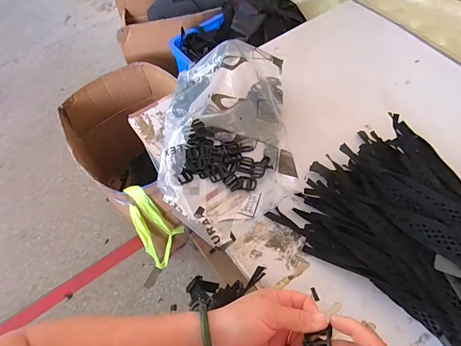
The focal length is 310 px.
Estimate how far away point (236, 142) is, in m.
0.507
